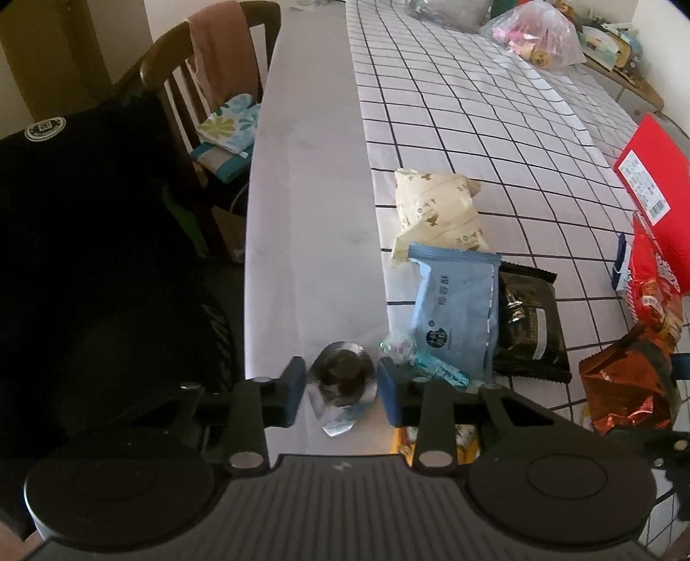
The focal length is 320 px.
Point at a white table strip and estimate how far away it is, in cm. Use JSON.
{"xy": [311, 194], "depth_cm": 23.0}
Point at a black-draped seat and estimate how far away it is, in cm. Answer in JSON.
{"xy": [86, 216], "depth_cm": 32.3}
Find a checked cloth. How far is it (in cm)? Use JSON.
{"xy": [475, 108], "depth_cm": 31.5}
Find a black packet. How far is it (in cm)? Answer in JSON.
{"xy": [530, 328], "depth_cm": 15.6}
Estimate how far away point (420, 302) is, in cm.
16.9
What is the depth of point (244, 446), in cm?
6.3
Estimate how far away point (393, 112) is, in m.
0.290
